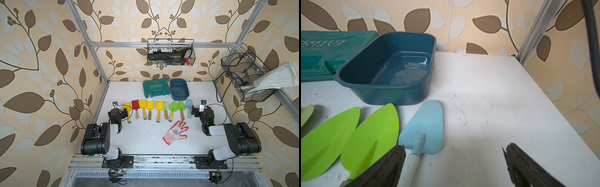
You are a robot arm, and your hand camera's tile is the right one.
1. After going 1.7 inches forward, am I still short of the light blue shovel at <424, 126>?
Yep.
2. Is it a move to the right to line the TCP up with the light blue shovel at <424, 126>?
Nope.
